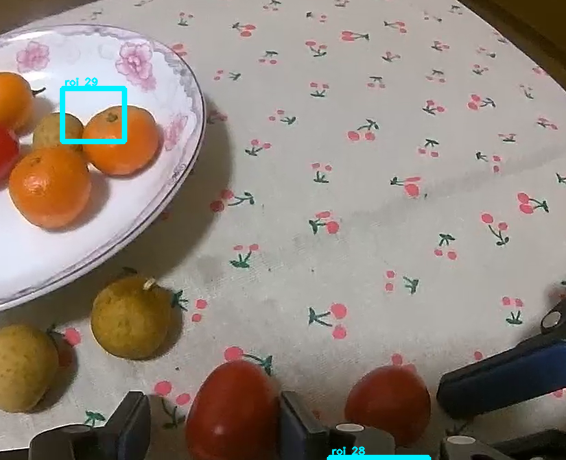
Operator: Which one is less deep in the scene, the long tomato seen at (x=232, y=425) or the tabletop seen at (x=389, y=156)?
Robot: the long tomato
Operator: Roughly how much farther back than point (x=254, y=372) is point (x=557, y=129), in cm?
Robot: 11.9 cm
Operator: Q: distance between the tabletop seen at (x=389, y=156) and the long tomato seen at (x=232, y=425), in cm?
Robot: 15.6 cm
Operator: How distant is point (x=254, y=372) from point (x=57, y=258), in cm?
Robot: 9.4 cm
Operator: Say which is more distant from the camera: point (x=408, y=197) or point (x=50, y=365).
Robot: point (x=408, y=197)
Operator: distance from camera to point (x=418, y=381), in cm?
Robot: 15.8 cm
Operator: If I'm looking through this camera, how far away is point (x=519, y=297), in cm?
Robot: 20.4 cm
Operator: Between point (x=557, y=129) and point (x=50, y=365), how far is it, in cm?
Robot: 29.1 cm
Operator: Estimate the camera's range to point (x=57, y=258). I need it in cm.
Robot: 18.9 cm
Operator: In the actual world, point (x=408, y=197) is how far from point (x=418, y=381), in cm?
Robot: 9.7 cm
